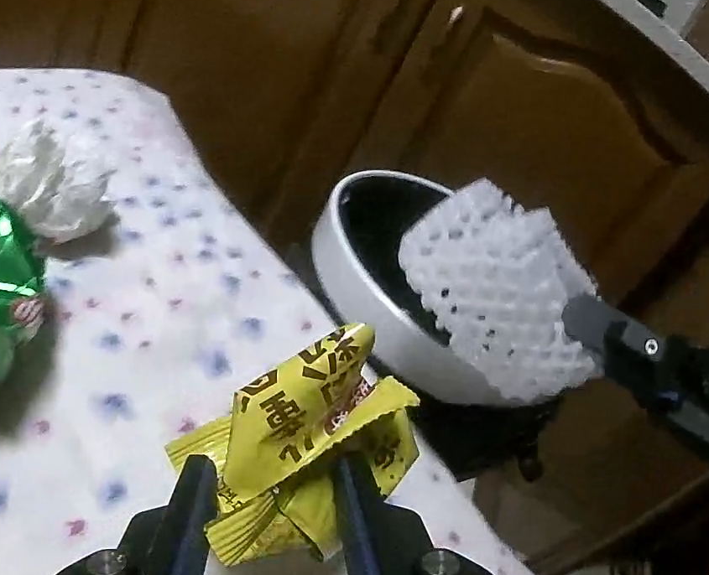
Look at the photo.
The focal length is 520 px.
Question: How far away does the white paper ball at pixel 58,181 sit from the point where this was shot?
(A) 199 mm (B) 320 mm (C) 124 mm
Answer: (A) 199 mm

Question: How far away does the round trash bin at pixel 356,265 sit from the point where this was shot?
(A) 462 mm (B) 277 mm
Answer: (B) 277 mm

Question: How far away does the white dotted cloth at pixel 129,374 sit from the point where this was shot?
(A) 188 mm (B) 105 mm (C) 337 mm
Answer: (A) 188 mm

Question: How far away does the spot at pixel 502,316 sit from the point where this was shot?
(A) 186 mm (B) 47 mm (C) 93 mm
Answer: (A) 186 mm

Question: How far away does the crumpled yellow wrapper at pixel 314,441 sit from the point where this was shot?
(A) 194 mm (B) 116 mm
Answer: (B) 116 mm

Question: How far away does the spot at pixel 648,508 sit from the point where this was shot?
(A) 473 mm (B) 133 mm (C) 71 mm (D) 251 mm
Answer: (A) 473 mm

